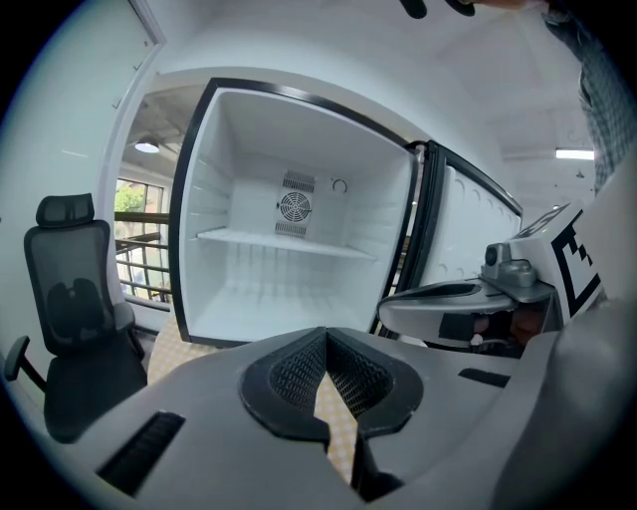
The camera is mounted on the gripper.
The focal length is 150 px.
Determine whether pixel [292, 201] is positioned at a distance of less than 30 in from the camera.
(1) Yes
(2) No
(1) Yes
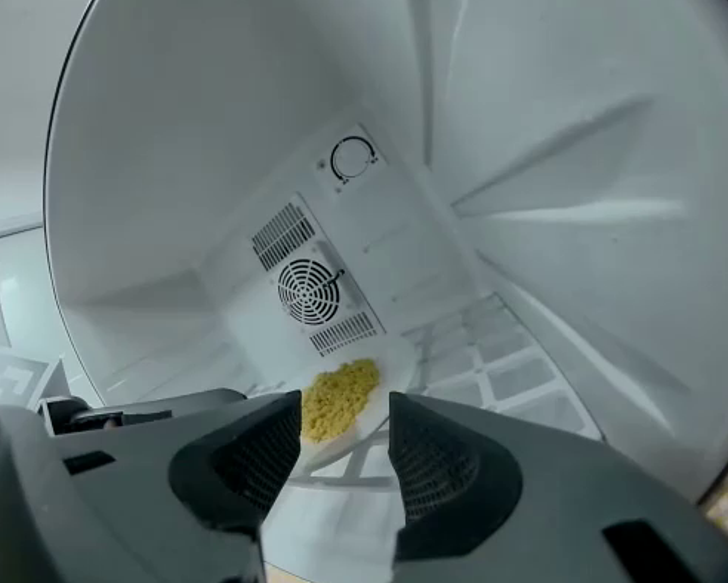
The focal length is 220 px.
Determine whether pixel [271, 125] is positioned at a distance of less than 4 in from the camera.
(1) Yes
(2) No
(2) No
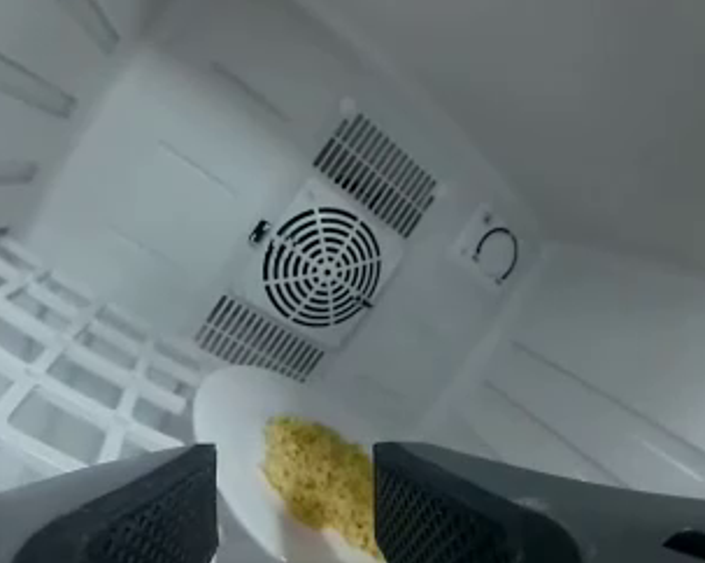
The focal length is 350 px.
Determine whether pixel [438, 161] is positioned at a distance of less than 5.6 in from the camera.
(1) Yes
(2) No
(2) No
